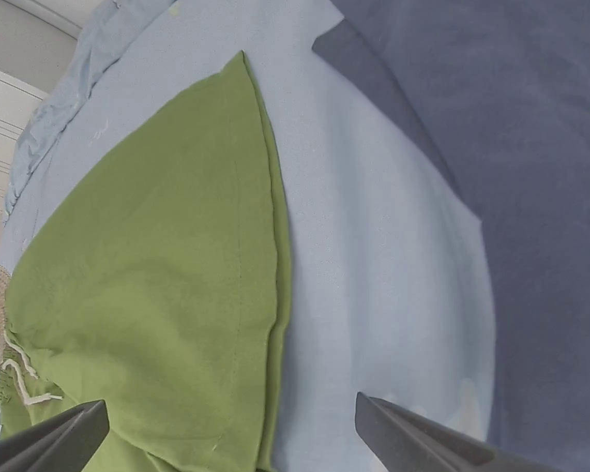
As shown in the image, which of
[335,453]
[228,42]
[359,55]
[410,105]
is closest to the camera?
[335,453]

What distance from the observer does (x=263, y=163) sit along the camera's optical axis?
0.475 feet

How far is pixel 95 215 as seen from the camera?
0.192m

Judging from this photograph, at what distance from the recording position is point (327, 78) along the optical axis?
0.149 meters

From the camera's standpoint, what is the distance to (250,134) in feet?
0.509

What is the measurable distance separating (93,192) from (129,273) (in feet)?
0.314

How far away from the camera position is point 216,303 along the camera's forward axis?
129 millimetres

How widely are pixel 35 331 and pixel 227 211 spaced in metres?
0.322

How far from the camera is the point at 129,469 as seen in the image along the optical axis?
103 mm

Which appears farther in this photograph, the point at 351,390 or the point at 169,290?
the point at 169,290

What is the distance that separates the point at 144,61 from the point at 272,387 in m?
0.420

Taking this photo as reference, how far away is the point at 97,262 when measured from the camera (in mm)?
189

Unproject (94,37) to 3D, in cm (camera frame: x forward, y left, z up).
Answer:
(39.2, 37.6, 43.5)

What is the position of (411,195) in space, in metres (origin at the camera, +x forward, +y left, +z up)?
(0.110, -0.048, 0.017)

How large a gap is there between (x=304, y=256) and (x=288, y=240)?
1.1 cm

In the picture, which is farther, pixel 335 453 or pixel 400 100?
pixel 400 100

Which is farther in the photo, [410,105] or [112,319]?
[112,319]

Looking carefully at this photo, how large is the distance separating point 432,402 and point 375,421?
0.080 feet

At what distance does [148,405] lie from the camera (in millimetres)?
107

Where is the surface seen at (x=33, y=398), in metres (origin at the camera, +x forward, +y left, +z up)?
(0.159, 0.266, -0.168)

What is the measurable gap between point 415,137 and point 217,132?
0.383ft

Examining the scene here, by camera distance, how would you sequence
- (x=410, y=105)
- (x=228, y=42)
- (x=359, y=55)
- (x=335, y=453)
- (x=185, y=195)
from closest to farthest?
(x=335, y=453)
(x=410, y=105)
(x=359, y=55)
(x=185, y=195)
(x=228, y=42)

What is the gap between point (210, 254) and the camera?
0.140 m
